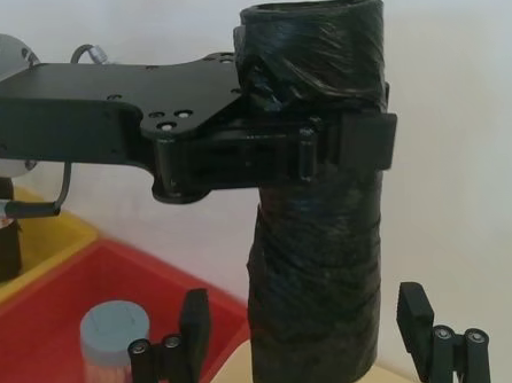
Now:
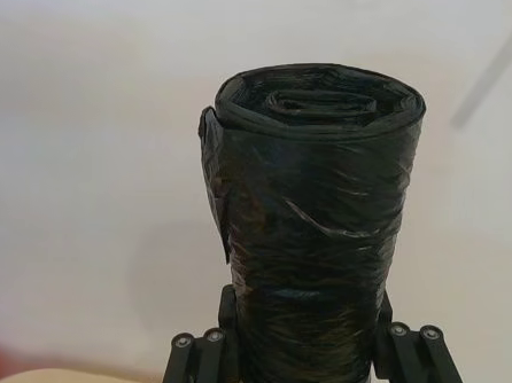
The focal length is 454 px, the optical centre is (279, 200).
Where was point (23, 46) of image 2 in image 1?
hidden
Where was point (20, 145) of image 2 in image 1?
hidden
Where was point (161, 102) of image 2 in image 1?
[449, 132]
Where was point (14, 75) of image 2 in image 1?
hidden
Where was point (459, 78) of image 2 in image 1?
out of view
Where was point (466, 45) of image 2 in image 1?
out of view
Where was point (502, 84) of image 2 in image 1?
out of view
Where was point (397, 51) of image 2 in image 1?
out of view
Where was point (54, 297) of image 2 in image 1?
hidden
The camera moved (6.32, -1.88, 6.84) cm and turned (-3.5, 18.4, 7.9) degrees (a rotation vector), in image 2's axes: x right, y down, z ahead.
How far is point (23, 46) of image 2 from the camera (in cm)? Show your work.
Match in image 1: hidden, so can't triangulate
Depth ≈ 21.3 cm
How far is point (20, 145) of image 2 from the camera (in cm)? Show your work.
Match in image 1: hidden, so can't triangulate
Depth ≈ 24.0 cm
